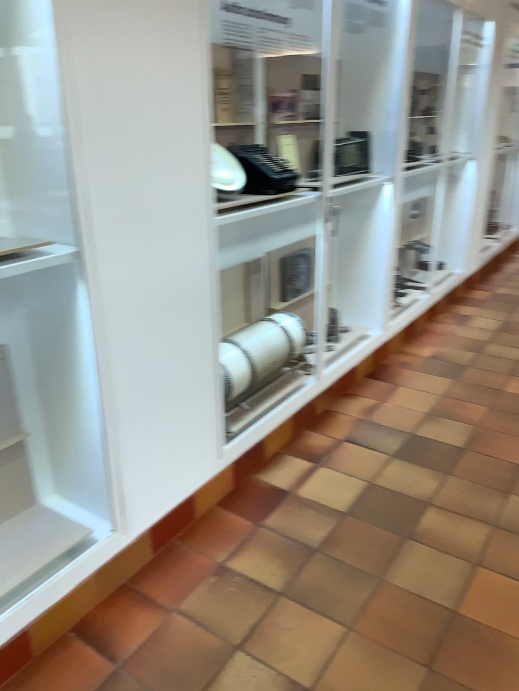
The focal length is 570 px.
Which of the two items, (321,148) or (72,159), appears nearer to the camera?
(72,159)

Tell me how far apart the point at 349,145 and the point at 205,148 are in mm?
1586

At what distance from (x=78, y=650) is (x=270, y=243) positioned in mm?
2010

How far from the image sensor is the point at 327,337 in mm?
3648

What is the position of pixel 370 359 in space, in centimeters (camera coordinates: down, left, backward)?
(14, -72, -369)

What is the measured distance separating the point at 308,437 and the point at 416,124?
1.90 meters

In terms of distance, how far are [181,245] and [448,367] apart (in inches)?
88.5

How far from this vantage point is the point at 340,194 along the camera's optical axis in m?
3.40

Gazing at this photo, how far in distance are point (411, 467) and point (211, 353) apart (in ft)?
3.64

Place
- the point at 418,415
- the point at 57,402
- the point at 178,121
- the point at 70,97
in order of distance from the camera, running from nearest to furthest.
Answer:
1. the point at 70,97
2. the point at 178,121
3. the point at 57,402
4. the point at 418,415

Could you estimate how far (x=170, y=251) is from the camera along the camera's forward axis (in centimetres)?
193

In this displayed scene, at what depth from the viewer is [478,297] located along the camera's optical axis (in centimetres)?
494

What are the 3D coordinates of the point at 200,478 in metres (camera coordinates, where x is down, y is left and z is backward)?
(0.56, 0.23, -2.28)

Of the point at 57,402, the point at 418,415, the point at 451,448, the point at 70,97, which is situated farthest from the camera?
the point at 418,415

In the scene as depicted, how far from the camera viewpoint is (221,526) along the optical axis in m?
2.24

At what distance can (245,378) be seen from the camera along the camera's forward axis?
2639 mm

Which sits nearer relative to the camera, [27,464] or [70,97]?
[70,97]

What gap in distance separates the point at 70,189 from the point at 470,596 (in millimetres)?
1784

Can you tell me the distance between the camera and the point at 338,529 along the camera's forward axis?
87.0 inches

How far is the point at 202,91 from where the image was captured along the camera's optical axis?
1.82m

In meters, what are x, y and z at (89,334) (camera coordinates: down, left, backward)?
(-0.01, 0.52, -1.75)

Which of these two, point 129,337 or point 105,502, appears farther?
point 105,502

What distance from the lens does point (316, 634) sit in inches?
69.2
